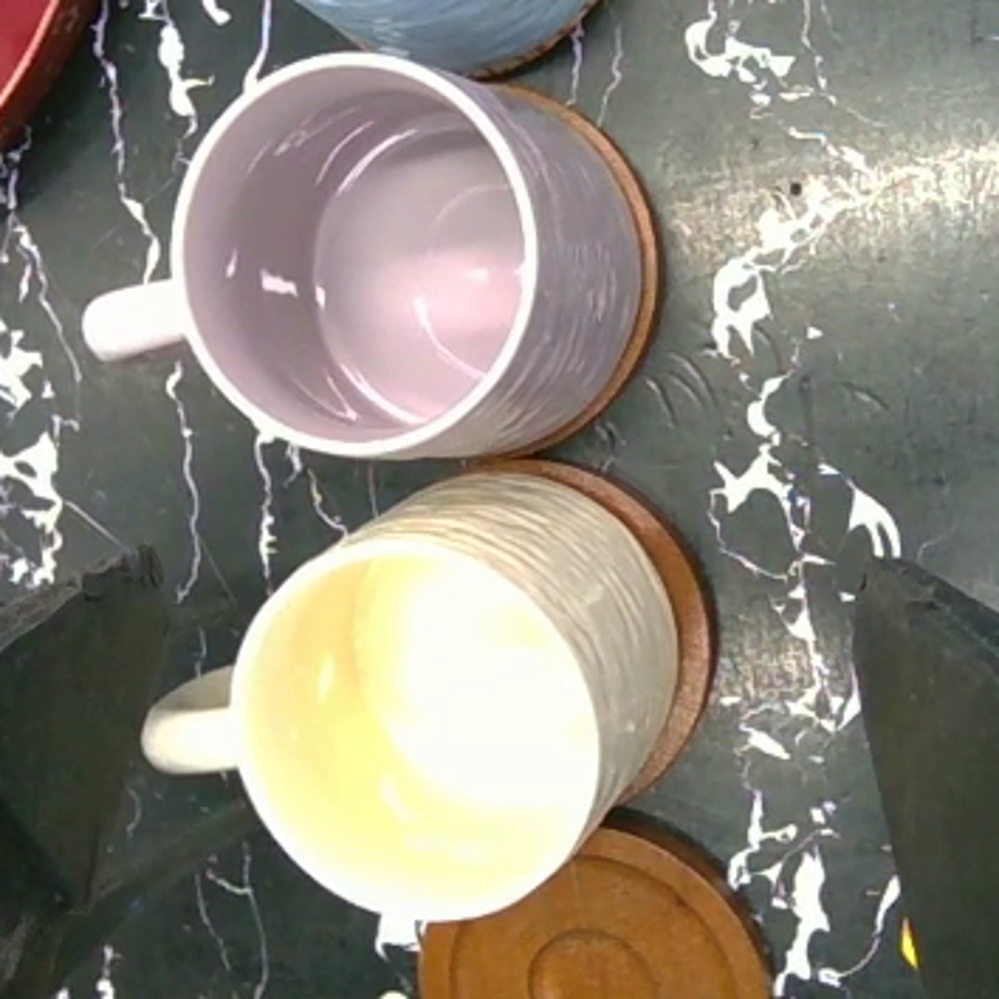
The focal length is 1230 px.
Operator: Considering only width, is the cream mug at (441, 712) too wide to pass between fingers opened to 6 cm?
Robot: yes
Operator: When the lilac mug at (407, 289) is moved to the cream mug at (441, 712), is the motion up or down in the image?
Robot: down
